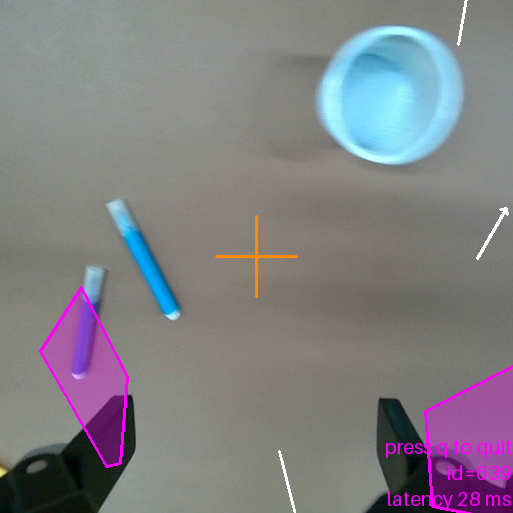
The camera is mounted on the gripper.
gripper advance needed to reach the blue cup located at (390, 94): 21.5 cm
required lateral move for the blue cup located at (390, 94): right
